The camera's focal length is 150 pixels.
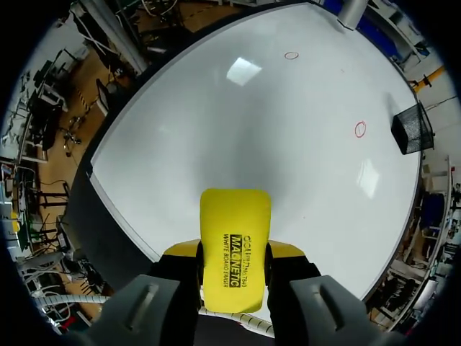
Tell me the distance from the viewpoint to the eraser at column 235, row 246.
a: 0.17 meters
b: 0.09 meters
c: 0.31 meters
b
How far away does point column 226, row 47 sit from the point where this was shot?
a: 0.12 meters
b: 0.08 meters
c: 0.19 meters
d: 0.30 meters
c
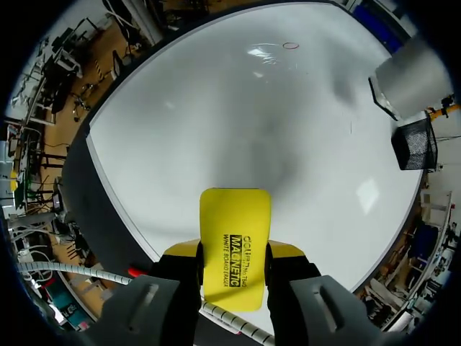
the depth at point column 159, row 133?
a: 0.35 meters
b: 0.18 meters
b
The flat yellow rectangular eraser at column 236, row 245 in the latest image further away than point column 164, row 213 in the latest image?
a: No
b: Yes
a
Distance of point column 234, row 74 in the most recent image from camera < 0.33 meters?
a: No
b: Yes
b
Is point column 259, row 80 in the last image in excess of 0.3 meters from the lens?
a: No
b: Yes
a
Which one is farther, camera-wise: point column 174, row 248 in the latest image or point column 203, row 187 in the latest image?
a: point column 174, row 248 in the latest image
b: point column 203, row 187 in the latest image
b
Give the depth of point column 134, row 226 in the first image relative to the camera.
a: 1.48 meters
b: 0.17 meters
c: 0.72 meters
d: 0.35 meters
b
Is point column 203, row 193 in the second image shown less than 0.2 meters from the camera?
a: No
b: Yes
b
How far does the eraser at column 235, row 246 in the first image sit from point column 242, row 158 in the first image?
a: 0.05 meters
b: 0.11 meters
b
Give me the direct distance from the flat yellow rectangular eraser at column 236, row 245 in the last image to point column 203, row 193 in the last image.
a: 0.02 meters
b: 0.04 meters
b
